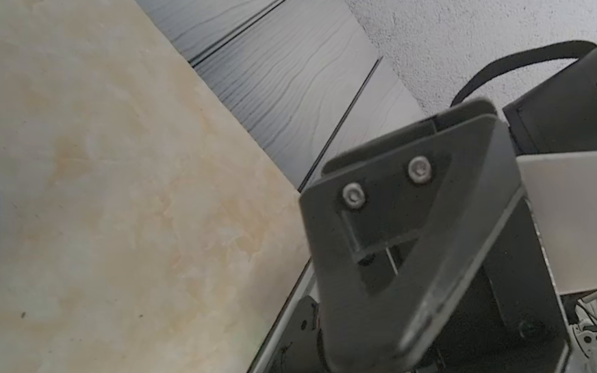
the spot at 101,111 z distance from camera: 54 centimeters
farthest of the spot at 546,283 and the spot at 420,67: the spot at 420,67
the spot at 3,239 / the spot at 420,67 distance: 52 centimeters
the spot at 374,6 camera range: 66 centimeters
the spot at 517,177-the spot at 269,172 closer to camera: the spot at 517,177
the spot at 3,239 z-depth: 41 centimeters
range the spot at 517,177 to the spot at 101,111: 50 centimeters
